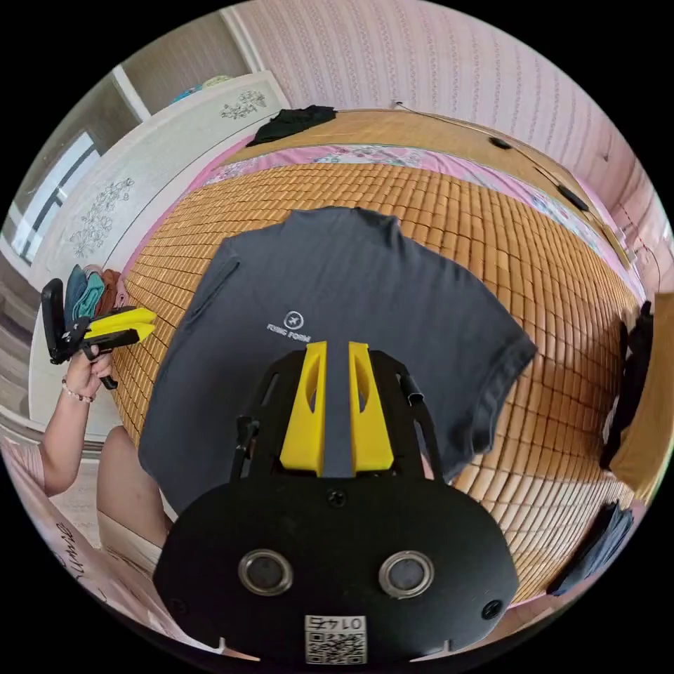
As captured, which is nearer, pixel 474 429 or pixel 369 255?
pixel 474 429

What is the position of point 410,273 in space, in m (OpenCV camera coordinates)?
(0.094, -0.090, 0.236)

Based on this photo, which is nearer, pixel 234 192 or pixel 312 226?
pixel 312 226

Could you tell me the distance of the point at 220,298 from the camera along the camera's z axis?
287 mm

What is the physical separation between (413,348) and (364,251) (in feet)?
0.504

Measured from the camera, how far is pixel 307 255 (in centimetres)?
27.8

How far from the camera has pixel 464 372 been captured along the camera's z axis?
185 mm

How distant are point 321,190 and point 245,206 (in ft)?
0.638

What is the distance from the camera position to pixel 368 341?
219 mm

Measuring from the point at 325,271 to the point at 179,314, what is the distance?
29.0cm

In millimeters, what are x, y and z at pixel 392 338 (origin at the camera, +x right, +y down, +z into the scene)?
(62, -5, 215)

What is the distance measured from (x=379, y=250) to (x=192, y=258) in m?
0.411

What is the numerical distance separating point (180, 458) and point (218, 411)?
118mm

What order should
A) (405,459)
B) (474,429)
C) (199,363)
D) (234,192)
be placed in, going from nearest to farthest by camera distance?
(405,459)
(474,429)
(199,363)
(234,192)

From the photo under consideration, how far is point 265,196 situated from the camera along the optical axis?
378 millimetres

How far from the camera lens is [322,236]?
0.287 meters

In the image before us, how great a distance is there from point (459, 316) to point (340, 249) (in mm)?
187

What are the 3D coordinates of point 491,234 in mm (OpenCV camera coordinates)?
(252, -178, 235)

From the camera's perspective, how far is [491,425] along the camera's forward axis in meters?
0.156

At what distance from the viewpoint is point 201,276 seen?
1.053 feet

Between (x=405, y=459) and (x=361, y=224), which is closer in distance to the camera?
(x=405, y=459)

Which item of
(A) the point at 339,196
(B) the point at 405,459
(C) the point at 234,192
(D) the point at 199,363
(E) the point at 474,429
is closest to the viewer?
(B) the point at 405,459

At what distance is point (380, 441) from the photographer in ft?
0.209
